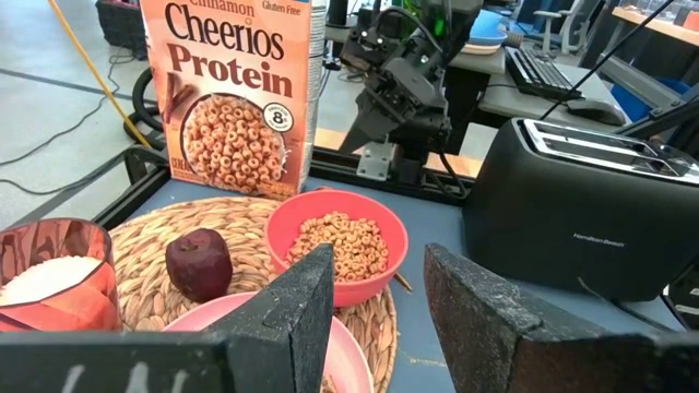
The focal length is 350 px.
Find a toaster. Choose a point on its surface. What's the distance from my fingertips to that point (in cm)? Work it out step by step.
Where the fingertips would meet: pixel (385, 261), depth ≈ 11.0 cm
Toaster: pixel (581, 207), depth ≈ 37.7 cm
Ahead = object depth - fingertip depth = 37.7 - 11.0 = 26.7 cm
Right of the fingertips ≈ 23.6 cm
Down from the fingertips ≈ -1.0 cm
Distance = sqrt(ahead^2 + right^2 + down^2) = sqrt(26.7^2 + 23.6^2 + (-1.0)^2) = 35.6 cm
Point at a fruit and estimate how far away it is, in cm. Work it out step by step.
Position in the image: (198, 257)
Edges: (188, 233), (211, 299)
Size in pixels = sqrt((211 - 188)^2 + (299 - 233)^2) = 70 px
True size ≈ 6.8 cm
Depth = focal length * true size / size in pixels = 350 * 6.8 / 70 = 34.0 cm
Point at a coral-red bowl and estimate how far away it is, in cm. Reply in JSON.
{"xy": [309, 205], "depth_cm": 42.4}
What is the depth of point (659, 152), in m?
0.419
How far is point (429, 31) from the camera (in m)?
0.374
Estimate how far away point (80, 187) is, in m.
1.758
